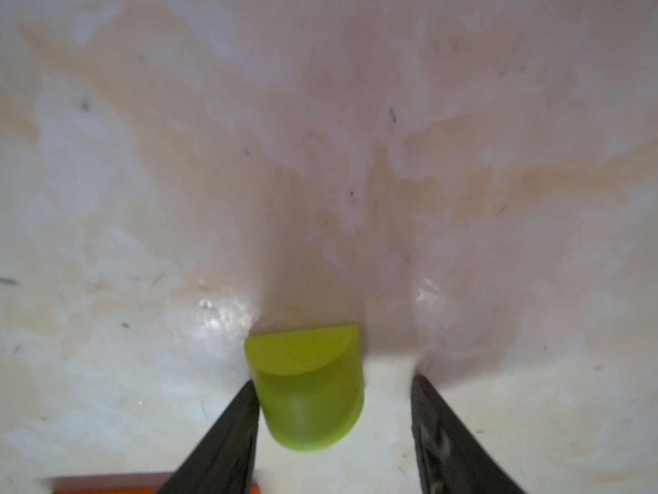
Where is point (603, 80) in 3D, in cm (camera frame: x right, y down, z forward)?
(6.5, -3.6, 6.4)

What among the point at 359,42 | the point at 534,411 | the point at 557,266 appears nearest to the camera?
the point at 359,42

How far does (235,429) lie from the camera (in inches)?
3.03

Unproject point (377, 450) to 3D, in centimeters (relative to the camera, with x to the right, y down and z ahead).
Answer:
(1.9, 7.4, 10.9)

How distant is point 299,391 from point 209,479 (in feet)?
0.09

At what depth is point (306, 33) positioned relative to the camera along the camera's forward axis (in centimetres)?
6.0

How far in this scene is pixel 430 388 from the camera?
0.300 feet

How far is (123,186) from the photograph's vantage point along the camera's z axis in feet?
0.23

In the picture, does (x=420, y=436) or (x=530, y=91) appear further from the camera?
(x=420, y=436)

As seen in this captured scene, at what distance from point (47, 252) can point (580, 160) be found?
0.14 m

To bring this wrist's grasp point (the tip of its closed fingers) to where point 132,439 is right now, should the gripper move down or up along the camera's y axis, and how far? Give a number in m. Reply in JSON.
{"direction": "down", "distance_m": 0.018}

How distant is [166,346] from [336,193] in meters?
0.07

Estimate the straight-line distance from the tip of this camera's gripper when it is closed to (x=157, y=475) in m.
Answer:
0.08

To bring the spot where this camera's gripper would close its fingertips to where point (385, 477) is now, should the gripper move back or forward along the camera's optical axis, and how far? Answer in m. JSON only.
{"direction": "forward", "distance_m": 0.019}

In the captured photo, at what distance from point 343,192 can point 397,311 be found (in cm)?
3.9

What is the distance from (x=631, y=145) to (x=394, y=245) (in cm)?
6.3

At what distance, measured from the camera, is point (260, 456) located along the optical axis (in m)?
0.11

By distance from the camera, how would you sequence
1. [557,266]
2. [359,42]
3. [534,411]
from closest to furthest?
[359,42], [557,266], [534,411]

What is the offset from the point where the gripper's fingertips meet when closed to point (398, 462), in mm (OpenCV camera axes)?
(27, 31, 16)

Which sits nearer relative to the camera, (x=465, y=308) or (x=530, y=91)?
(x=530, y=91)

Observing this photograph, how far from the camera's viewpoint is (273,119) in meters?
0.07

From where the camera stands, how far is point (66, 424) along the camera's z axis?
10.1 cm

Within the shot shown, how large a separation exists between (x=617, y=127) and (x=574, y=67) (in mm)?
19

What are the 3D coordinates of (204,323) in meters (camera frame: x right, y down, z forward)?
(-0.039, 0.022, 0.086)

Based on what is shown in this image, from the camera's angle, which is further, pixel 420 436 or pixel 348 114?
pixel 420 436

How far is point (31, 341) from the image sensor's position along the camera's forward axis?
0.09 metres

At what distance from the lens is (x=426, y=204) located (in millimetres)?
74
